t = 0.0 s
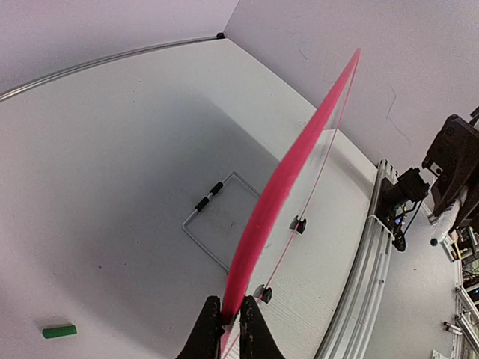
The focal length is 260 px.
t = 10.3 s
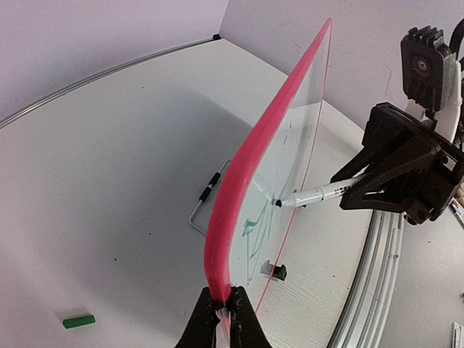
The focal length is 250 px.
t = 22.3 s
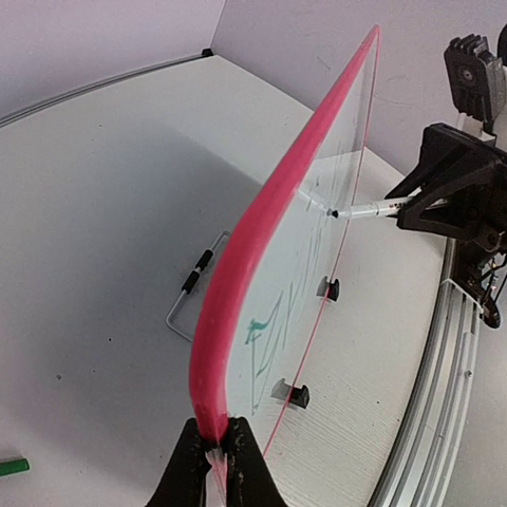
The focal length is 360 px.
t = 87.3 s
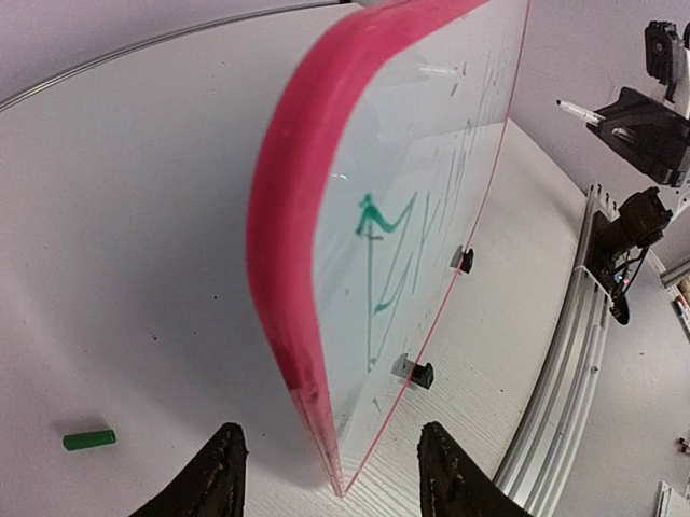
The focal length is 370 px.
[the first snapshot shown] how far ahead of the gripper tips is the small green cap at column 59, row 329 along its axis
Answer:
Around 4.9 cm forward.
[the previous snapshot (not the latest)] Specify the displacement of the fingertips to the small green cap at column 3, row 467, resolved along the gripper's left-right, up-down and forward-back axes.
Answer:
I'd say 18.2 cm left, 17.7 cm down and 6.0 cm forward.
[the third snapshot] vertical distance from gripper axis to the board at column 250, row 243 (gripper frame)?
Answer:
Jog 6.0 cm up.
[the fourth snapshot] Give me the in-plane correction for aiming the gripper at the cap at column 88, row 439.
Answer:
You'd go 18.8 cm left and 13.1 cm down.
